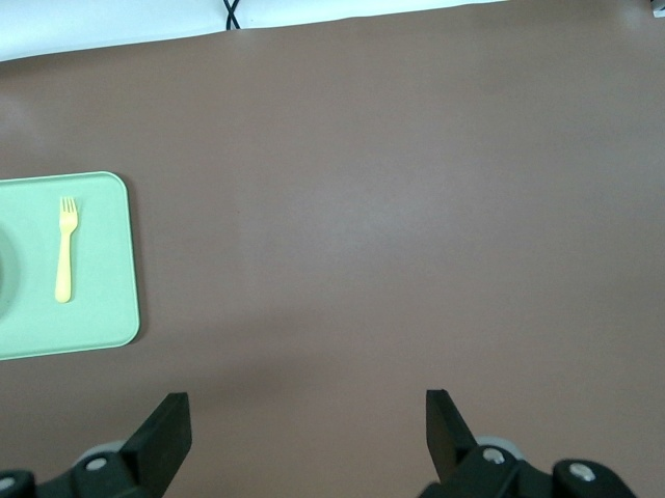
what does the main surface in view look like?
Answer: It's a plain, smooth brown surface with a slight sheen.
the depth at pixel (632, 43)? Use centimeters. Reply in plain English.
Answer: Looks like 67.0 cm.
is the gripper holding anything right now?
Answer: No, the fingers are open with nothing between them.
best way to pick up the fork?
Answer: Close the fingers across the narrow width of its handle and lift gently straight up.
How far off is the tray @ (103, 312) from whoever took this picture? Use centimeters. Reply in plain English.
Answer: Looks like 60.2 cm.
